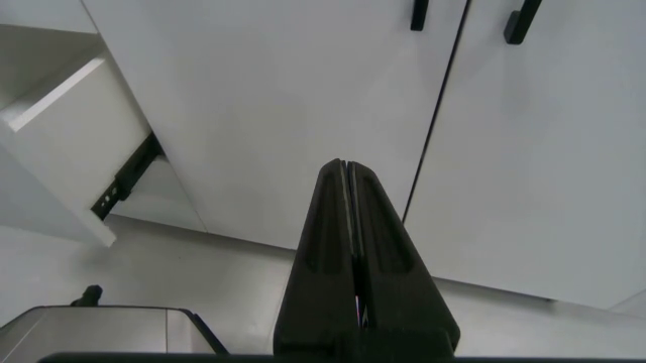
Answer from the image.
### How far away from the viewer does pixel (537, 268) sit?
Somewhere near 57.2 centimeters.

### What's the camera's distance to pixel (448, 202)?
That's 49.9 centimeters.

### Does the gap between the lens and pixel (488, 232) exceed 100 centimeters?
no

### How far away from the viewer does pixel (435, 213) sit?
Somewhere near 52.8 centimeters.

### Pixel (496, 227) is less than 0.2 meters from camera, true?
no

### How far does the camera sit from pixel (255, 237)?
Close to 70.7 centimeters.

